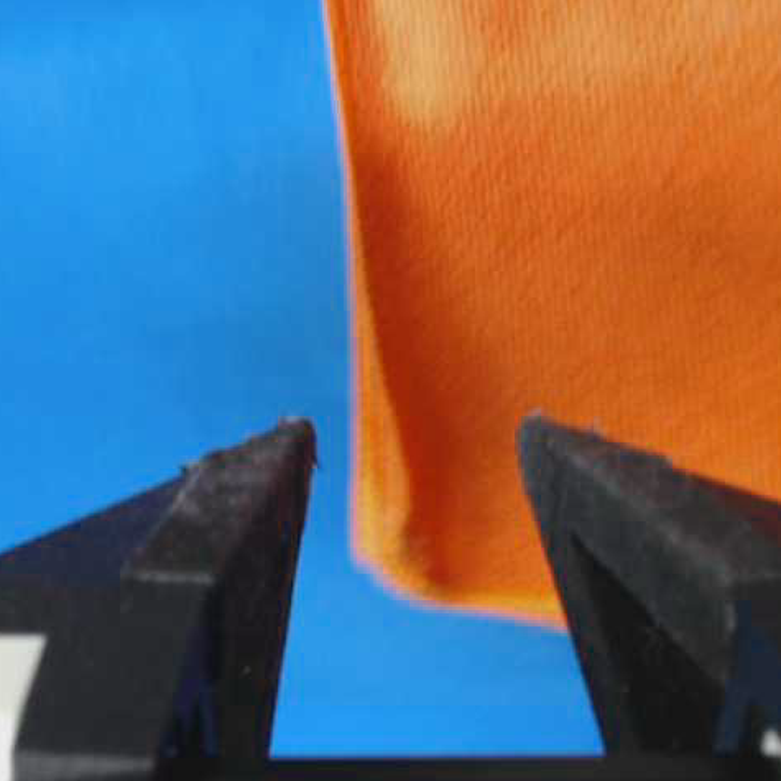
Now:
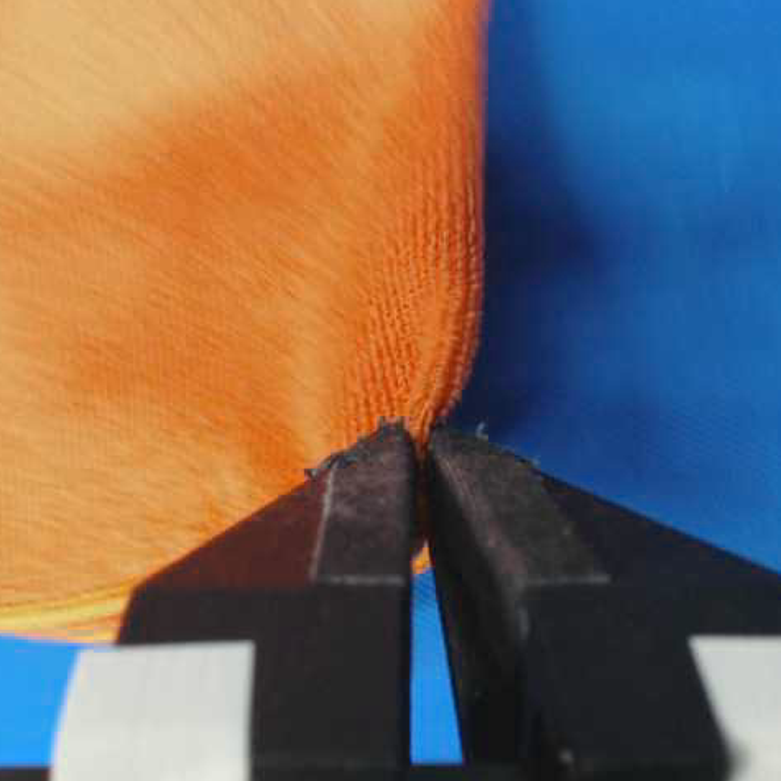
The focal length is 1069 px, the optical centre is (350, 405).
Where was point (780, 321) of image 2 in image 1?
out of view
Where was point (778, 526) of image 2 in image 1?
out of view
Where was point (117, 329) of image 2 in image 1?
[612, 332]
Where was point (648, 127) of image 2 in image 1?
out of view
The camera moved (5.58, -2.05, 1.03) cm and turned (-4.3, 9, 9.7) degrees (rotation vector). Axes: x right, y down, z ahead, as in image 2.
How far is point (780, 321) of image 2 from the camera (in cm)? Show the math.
Match in image 1: out of view, so can't triangulate
Estimated depth ≈ 19.3 cm
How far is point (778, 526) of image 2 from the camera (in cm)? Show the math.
Match in image 1: out of view, so can't triangulate
Estimated depth ≈ 19.3 cm
